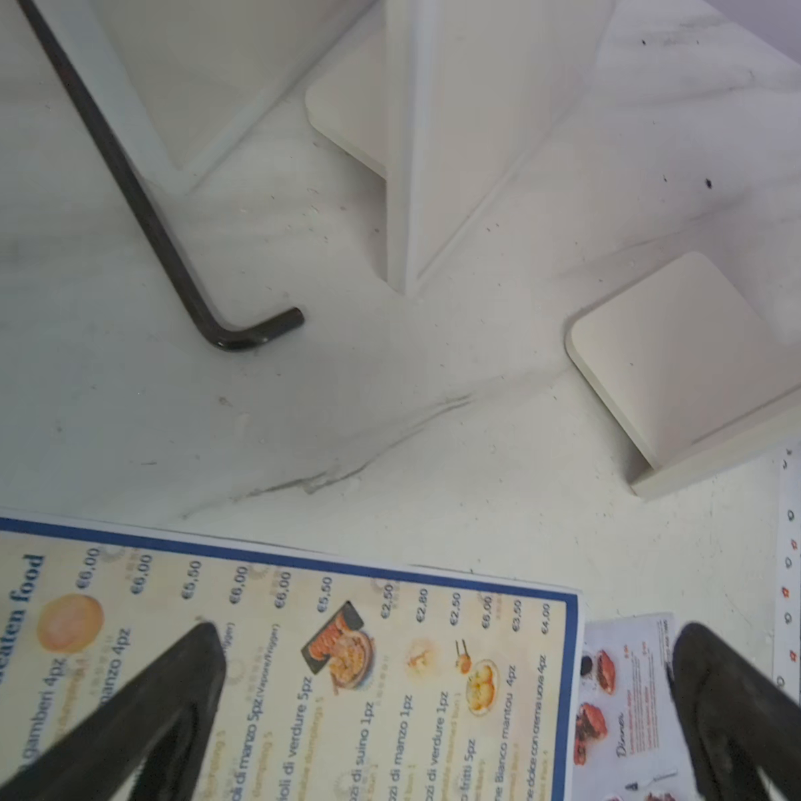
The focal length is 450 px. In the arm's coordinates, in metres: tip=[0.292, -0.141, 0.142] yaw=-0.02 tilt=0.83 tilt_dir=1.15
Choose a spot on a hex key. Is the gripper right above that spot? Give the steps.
Hex key: pixel (149, 219)
Where the gripper would land: (351, 586)
Offset right in the image ≈ -0.098 m
Offset up in the image ≈ 0.147 m
Image right, in the arm's axes = (cos(yaw), sin(yaw)) = (cos(-0.02), sin(-0.02)) = (1.000, -0.020)
Image up, in the arm's axes = (-sin(yaw), cos(yaw)) = (0.020, 1.000)
Move = offset right × image right + offset up × image up = -0.098 × (1.000, -0.020) + 0.147 × (0.020, 1.000) = (-0.095, 0.149) m
New position = tip + move = (0.292, -0.141) + (-0.095, 0.149) = (0.197, 0.008) m
Distance to move = √((-0.095)² + 0.149²) = 0.177 m
Lined up (within 0.02 m)? 0.177 ≥ 0.02, so no
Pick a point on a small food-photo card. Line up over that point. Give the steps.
Small food-photo card: pixel (624, 693)
Where the gripper would land: (351, 586)
Offset right in the image ≈ 0.152 m
Offset up in the image ≈ -0.059 m
Image right, in the arm's axes = (cos(yaw), sin(yaw)) = (cos(-0.02), sin(-0.02)) = (1.000, -0.020)
Image up, in the arm's axes = (-sin(yaw), cos(yaw)) = (0.020, 1.000)
Move = offset right × image right + offset up × image up = 0.152 × (1.000, -0.020) + (-0.059) × (0.020, 1.000) = (0.151, -0.062) m
New position = tip + move = (0.292, -0.141) + (0.151, -0.062) = (0.443, -0.203) m
Distance to move = √(0.151² + (-0.062)²) = 0.163 m
Lined up to begin with (within 0.02 m)? 0.163 ≥ 0.02, so no
